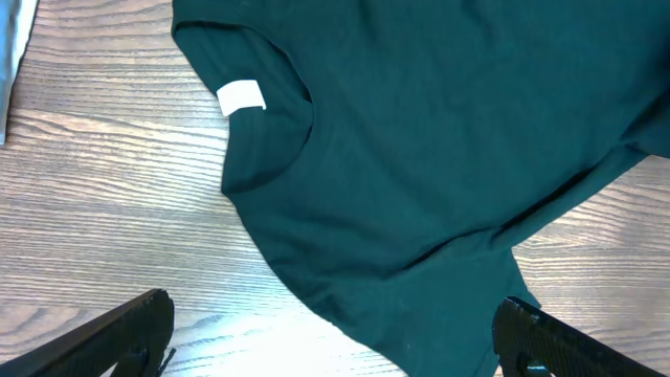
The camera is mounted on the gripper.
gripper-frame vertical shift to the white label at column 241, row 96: Up: 1.5 centimeters.
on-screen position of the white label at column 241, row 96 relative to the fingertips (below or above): Above.
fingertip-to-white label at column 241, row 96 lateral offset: Left: 8.1 centimeters.
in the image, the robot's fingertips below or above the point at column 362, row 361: Above.
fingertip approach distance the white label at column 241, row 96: 22.7 centimeters.
